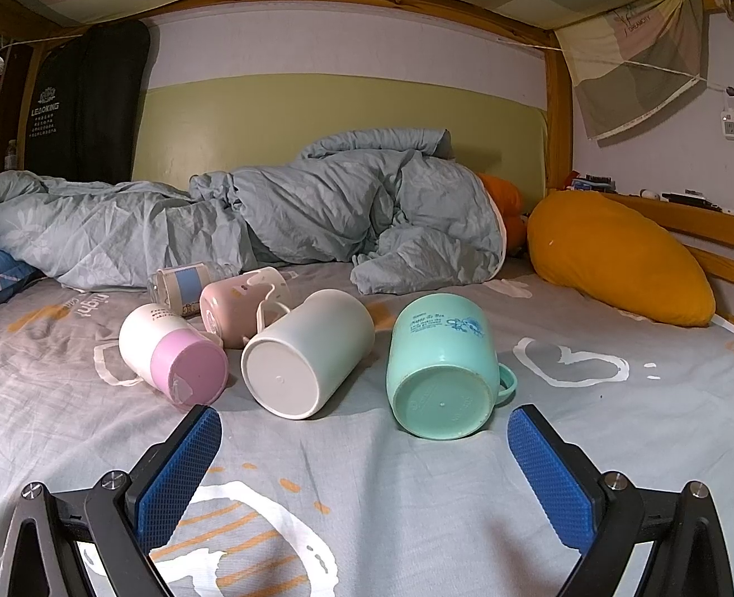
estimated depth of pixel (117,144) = 805 mm
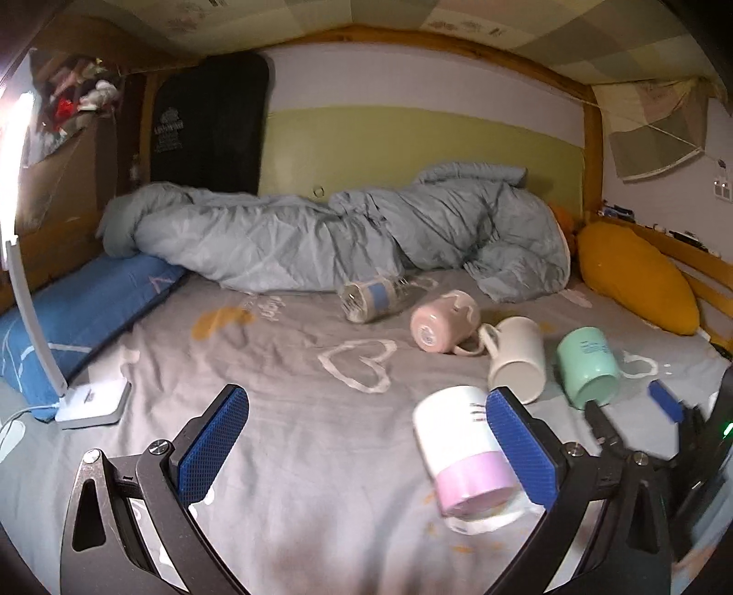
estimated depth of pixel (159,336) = 425 mm
